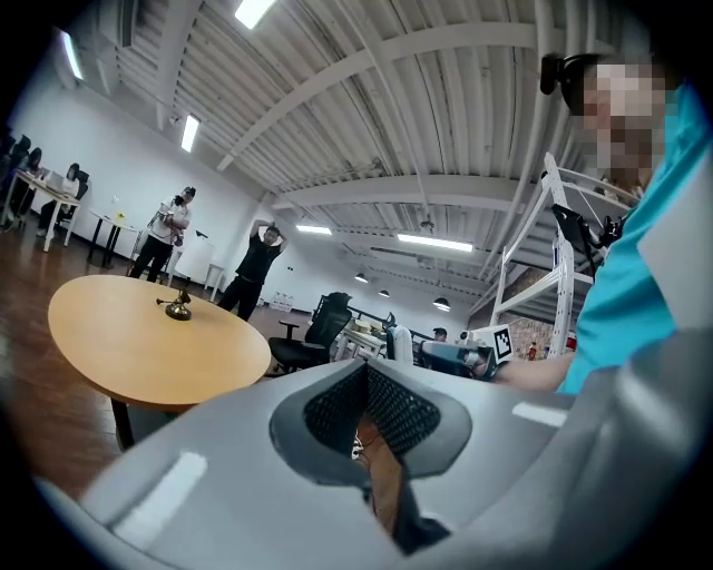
What's the camera's distance to the point at (388, 159)?
2.14 meters
What's the camera's distance to the point at (380, 176)?
2.55 meters
What's the camera's distance to the point at (475, 155)?
1.56 meters
What's the camera's distance to the point at (457, 373)?
0.24 meters
What's the camera's distance to the point at (316, 189)?
3.21 meters
